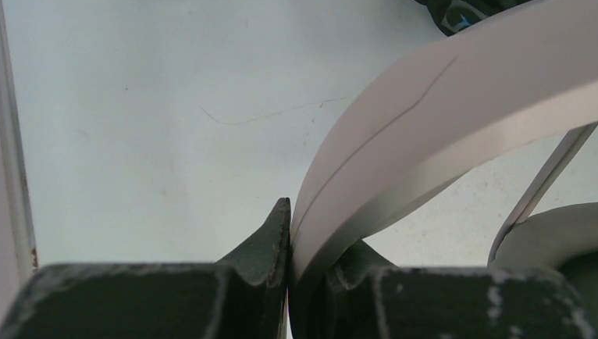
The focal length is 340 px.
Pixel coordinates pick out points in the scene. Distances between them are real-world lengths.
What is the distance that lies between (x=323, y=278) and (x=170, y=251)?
35.6 cm

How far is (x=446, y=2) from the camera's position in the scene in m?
0.297

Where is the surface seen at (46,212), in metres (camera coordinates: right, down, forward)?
(-0.305, 0.052, 0.414)

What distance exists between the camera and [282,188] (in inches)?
14.87

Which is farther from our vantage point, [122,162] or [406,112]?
[122,162]

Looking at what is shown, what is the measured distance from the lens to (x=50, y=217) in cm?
41.4

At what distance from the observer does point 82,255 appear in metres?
0.408

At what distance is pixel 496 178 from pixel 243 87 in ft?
0.969

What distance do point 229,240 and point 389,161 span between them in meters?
0.341

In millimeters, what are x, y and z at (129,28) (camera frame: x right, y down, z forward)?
(-200, -166, 399)

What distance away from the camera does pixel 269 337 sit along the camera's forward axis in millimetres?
62

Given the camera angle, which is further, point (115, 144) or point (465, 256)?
point (115, 144)

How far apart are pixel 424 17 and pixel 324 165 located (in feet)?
1.113

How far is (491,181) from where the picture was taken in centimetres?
35.0

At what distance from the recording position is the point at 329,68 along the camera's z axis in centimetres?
37.0

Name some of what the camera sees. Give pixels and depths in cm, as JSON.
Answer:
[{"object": "white earcup", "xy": [571, 228], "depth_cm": 15.1}]

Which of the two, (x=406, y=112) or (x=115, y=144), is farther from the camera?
(x=115, y=144)

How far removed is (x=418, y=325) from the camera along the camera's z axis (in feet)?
0.101
